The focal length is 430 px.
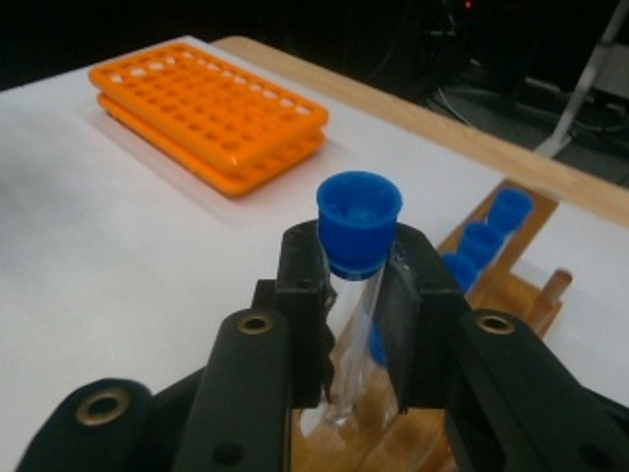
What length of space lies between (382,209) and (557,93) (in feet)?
7.575

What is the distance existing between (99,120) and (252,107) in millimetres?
186

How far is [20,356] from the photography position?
26.0 centimetres

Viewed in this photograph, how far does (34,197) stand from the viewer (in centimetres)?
36.7

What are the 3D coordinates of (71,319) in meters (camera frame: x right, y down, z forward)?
(-0.162, 0.056, 0.281)

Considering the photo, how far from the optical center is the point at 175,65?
0.461 metres

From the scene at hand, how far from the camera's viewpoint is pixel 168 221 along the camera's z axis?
353 millimetres

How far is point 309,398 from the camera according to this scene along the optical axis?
0.076 metres

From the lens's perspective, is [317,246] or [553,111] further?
[553,111]

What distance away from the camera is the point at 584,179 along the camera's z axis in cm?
45.8

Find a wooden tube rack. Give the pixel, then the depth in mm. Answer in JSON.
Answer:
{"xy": [515, 292], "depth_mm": 294}

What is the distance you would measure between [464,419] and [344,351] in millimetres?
27

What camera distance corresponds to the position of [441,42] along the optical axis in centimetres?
179.5

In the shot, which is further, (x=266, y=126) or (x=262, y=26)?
(x=262, y=26)

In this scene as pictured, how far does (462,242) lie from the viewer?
17.4 centimetres

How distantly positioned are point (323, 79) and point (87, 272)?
16.73 inches

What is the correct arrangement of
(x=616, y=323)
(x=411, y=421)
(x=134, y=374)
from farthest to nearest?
1. (x=616, y=323)
2. (x=134, y=374)
3. (x=411, y=421)

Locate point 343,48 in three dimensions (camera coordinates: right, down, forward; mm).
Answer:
(107, -710, 1611)

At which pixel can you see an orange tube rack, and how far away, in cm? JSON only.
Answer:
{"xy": [209, 117], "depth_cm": 38.7}
